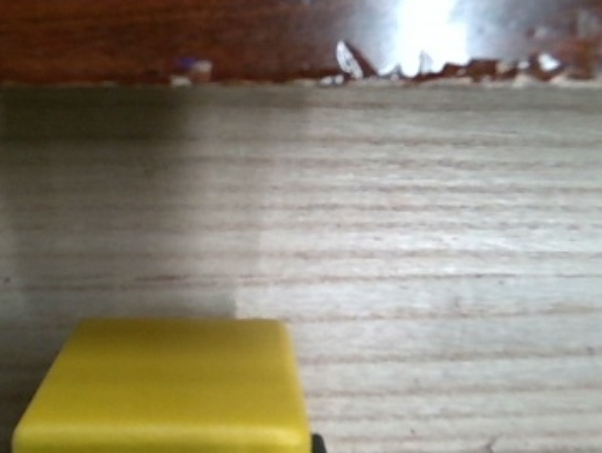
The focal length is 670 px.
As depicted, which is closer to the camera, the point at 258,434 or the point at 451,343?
the point at 258,434

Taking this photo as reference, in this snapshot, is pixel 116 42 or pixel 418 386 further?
pixel 418 386

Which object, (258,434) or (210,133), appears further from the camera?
(210,133)

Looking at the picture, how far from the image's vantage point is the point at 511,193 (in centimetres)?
19.2

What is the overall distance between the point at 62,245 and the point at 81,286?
0.013m

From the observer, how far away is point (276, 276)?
0.189 metres

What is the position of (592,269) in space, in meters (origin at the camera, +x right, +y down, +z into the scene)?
(0.082, 0.012, 0.199)

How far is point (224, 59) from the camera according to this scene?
0.305ft

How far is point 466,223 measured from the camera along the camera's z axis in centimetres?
19.2

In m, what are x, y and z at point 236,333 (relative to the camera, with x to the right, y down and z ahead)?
(-0.015, 0.024, 0.148)

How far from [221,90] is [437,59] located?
92 millimetres

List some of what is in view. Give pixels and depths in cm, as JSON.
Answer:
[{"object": "pale drawer wall", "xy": [363, 276], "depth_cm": 19.2}]

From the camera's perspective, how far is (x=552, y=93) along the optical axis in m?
0.189

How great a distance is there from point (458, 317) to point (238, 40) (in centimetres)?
12.8

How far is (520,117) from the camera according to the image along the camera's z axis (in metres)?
0.189

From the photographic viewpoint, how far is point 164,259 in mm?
185

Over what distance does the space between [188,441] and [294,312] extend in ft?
0.280

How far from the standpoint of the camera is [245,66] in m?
0.093
